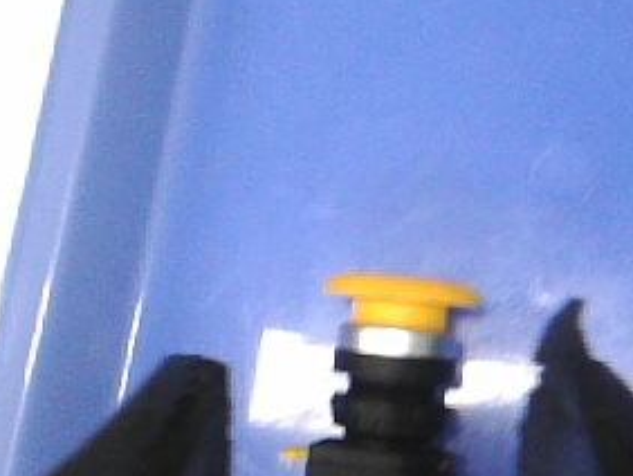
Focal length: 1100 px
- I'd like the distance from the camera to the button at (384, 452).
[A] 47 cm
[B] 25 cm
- B
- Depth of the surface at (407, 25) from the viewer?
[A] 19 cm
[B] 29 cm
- B
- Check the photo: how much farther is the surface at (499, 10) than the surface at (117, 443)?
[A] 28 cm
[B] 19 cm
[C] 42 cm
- B
